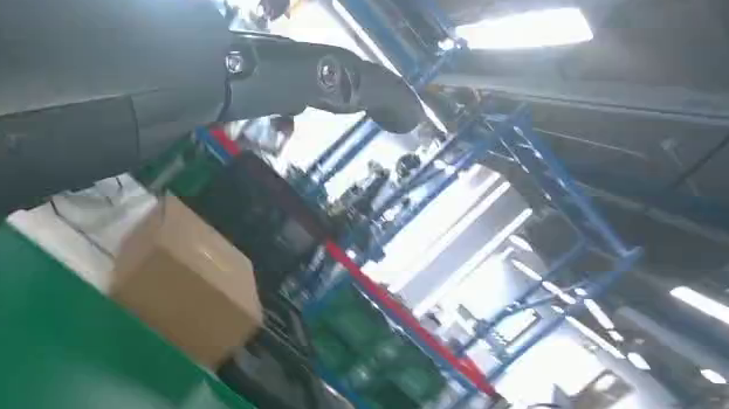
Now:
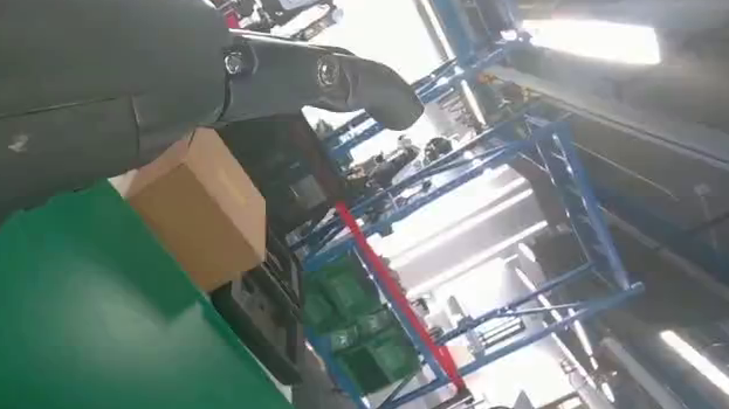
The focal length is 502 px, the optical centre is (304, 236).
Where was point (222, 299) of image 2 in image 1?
[229, 372]
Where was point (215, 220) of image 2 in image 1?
[203, 293]
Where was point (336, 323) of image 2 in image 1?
[352, 360]
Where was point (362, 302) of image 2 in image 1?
[372, 333]
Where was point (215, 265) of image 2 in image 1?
[214, 339]
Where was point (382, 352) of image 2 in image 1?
[405, 378]
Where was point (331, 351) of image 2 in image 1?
[355, 389]
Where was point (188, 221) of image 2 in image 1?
[177, 301]
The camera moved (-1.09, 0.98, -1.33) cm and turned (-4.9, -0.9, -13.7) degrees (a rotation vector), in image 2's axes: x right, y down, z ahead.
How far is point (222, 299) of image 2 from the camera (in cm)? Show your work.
In image 1: (229, 372)
Lens distortion: small
Corrected for the turn = (229, 372) rotated by (4.9, 0.9, 13.7) degrees = (214, 307)
Shift in x = 214 - 222 = -8 px, too small to triangulate
Depth by eye ≈ 80.8 cm
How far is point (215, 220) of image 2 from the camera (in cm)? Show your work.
In image 1: (203, 293)
Lens distortion: small
Corrected for the turn = (203, 293) rotated by (4.9, 0.9, 13.7) degrees = (206, 226)
Shift in x = 206 - 215 = -9 px, too small to triangulate
Depth by eye ≈ 73.9 cm
